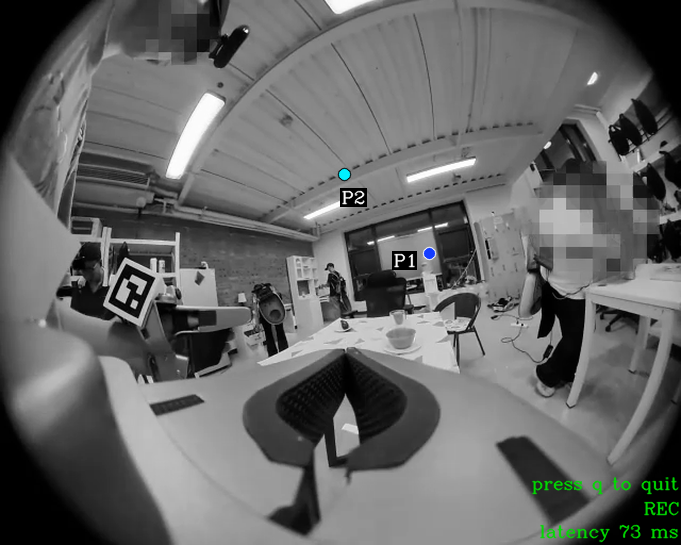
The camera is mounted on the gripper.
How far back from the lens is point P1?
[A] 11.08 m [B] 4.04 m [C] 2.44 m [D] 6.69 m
[B]
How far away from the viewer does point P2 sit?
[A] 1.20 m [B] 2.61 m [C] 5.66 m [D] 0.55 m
[B]
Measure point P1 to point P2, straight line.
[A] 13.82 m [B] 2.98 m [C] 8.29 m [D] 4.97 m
[B]
